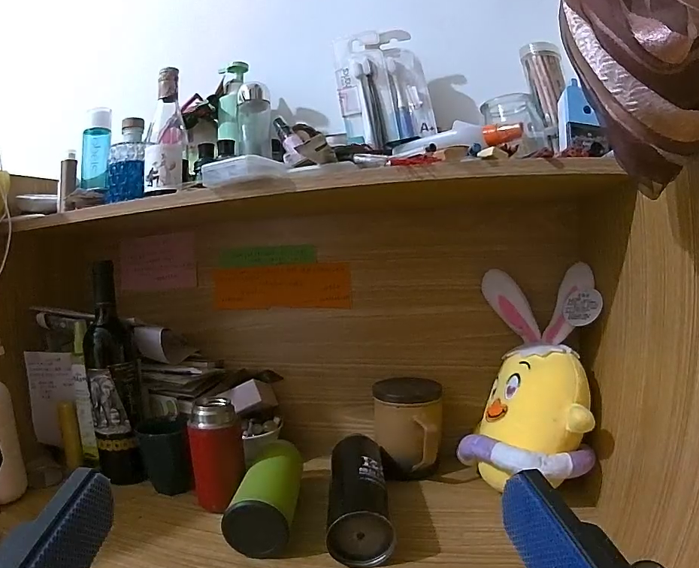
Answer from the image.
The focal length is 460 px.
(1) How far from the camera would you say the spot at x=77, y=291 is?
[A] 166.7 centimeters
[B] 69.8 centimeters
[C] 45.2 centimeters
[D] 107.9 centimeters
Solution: B
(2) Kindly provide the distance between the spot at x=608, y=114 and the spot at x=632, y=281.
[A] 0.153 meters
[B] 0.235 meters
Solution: B
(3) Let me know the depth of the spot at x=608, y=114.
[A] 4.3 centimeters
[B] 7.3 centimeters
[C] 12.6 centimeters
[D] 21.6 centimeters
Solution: D
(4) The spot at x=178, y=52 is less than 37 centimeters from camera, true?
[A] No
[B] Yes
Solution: A
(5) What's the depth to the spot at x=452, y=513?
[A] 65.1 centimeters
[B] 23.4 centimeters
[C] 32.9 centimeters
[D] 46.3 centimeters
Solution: D
